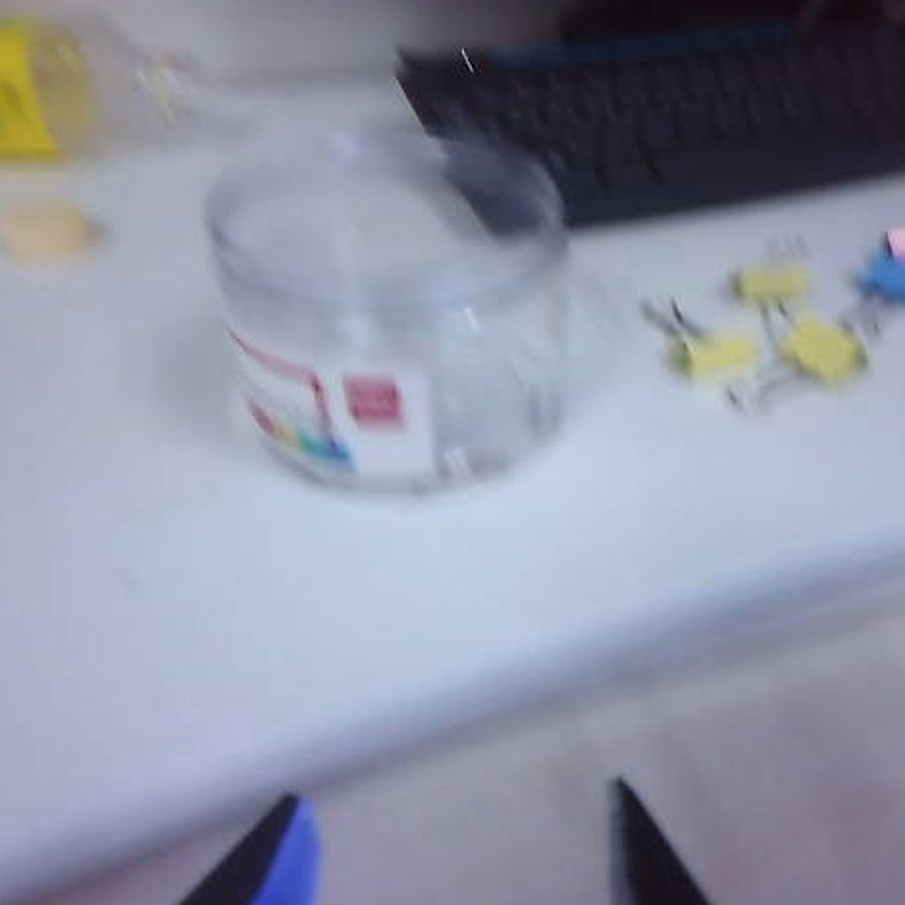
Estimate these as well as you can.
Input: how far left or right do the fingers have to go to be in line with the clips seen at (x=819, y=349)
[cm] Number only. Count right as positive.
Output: 10.0
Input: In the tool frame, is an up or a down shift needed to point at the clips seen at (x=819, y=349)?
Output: down
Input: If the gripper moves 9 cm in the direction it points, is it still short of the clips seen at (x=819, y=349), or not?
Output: yes
